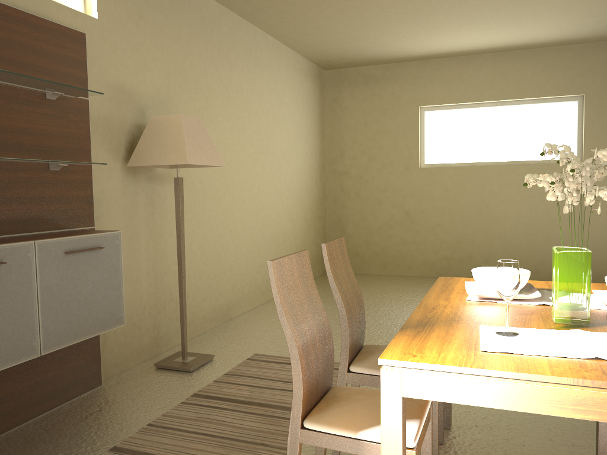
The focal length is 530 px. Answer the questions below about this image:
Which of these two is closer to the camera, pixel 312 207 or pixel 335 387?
pixel 335 387

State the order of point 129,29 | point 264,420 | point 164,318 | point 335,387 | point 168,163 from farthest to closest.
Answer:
point 164,318 → point 129,29 → point 168,163 → point 264,420 → point 335,387

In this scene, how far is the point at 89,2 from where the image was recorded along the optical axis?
3444mm

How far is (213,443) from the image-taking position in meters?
2.62

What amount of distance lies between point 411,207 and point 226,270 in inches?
131

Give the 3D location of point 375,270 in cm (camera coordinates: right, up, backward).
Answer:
(105, -62, -764)

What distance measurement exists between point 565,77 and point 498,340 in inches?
240

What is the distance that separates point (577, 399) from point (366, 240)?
6.39 meters

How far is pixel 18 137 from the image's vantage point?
9.32ft

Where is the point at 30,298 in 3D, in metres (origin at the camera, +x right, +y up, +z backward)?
(-1.30, -0.34, -2.51)

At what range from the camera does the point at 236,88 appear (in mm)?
5203

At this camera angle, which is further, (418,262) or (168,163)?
(418,262)

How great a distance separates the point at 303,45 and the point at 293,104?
0.71m

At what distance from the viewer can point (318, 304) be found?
81.5 inches

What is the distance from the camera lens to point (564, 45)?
6.55 meters

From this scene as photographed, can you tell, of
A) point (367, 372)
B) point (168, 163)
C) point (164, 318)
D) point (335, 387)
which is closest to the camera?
point (335, 387)

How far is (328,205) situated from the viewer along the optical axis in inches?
308

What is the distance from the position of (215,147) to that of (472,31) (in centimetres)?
365

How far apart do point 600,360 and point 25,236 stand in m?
2.69

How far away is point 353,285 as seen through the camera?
8.45 feet

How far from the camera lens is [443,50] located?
670 cm

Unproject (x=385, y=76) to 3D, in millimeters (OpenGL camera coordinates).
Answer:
(1153, 2127, -7384)

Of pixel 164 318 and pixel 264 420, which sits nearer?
pixel 264 420
